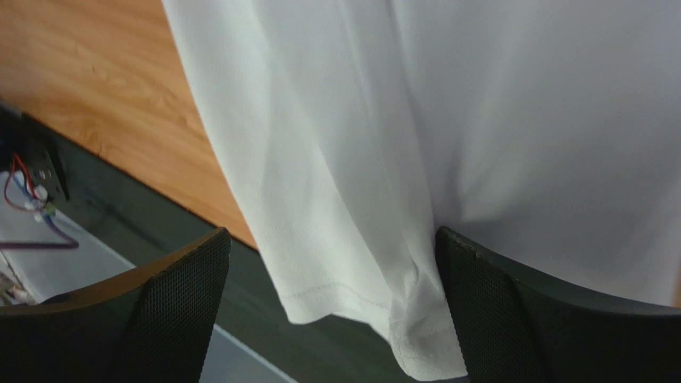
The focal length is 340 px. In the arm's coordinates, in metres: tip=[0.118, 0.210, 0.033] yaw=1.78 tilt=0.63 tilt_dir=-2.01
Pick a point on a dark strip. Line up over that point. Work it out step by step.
Dark strip: pixel (263, 319)
Where the gripper would land: (354, 210)
Gap right in the image ≈ -0.081 m
Gap up in the image ≈ -0.130 m
Image right, in the arm's axes = (cos(yaw), sin(yaw)) = (cos(1.78), sin(1.78)) = (-0.208, 0.978)
Image up, in the arm's axes = (-sin(yaw), cos(yaw)) = (-0.978, -0.208)
Move = gap right × image right + gap up × image up = -0.081 × (-0.208, 0.978) + (-0.130) × (-0.978, -0.208) = (0.144, -0.052) m
Goal = tip + move = (0.118, 0.210) + (0.144, -0.052) = (0.262, 0.158) m
Length of the move = √(0.144² + (-0.052)²) = 0.153 m
Lined up to begin with (within 0.02 m)? 0.153 ≥ 0.02, so no
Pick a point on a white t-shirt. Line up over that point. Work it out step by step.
White t-shirt: pixel (520, 120)
Where the gripper would land: (354, 210)
Gap right in the image ≈ 0.059 m
Gap up in the image ≈ 0.052 m
Image right, in the arm's axes = (cos(yaw), sin(yaw)) = (cos(1.78), sin(1.78)) = (-0.208, 0.978)
Image up, in the arm's axes = (-sin(yaw), cos(yaw)) = (-0.978, -0.208)
Move = gap right × image right + gap up × image up = 0.059 × (-0.208, 0.978) + 0.052 × (-0.978, -0.208) = (-0.063, 0.047) m
Goal = tip + move = (0.118, 0.210) + (-0.063, 0.047) = (0.055, 0.257) m
Length of the move = √((-0.063)² + 0.047²) = 0.079 m
Lined up to begin with (within 0.02 m)? 0.079 ≥ 0.02, so no
